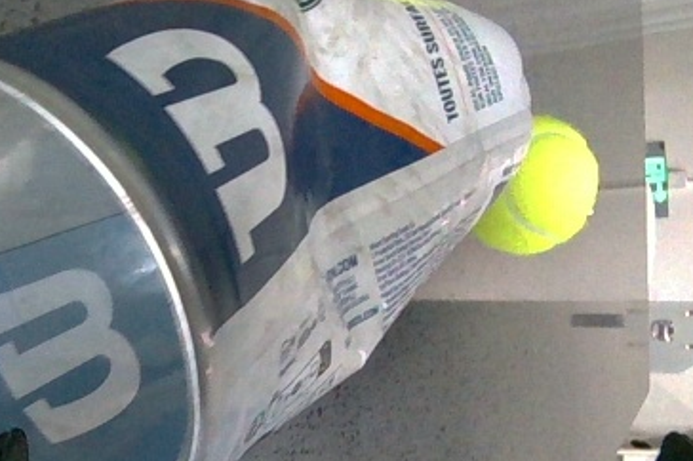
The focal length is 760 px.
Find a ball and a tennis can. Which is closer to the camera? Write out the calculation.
Ball: at (545, 206), depth ≈ 34.8 cm
Tennis can: at (153, 140), depth ≈ 9.7 cm
Compare the depths: 9.7 < 34.8
Closer to the camera: tennis can
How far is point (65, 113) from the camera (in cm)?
9.1
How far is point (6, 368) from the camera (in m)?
0.142
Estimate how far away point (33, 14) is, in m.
0.163
